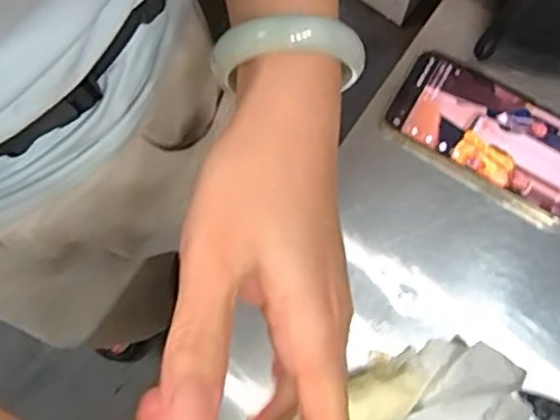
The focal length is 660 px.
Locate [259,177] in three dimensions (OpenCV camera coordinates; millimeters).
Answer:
(-7, -12, 226)

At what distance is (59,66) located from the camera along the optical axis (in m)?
0.30

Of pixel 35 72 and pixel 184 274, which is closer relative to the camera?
pixel 184 274

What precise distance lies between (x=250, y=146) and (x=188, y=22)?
19.0 centimetres

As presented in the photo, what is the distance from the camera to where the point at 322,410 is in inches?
9.25

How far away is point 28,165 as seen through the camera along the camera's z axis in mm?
354

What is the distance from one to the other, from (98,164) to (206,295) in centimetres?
18.5

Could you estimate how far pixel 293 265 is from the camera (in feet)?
0.74

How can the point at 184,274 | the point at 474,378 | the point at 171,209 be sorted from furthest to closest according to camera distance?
the point at 171,209 → the point at 474,378 → the point at 184,274

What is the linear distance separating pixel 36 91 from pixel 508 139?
0.34m

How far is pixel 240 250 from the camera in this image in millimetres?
221

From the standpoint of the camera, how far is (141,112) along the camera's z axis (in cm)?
37.3

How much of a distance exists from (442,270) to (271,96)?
0.992 ft

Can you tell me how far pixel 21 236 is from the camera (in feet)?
1.28

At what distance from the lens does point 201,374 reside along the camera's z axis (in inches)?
8.23

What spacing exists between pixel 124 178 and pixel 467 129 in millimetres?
258

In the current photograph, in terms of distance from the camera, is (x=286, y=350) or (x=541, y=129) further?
(x=541, y=129)

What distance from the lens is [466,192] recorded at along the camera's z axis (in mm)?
497

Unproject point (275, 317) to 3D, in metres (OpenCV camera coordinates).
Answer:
(-0.001, 0.035, 0.228)

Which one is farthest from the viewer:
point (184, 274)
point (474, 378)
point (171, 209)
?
point (171, 209)

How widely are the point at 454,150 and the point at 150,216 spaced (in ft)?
0.75

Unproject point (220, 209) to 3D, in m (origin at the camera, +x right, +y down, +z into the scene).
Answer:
(-0.020, -0.001, 0.224)

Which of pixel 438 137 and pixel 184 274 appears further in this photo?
pixel 438 137
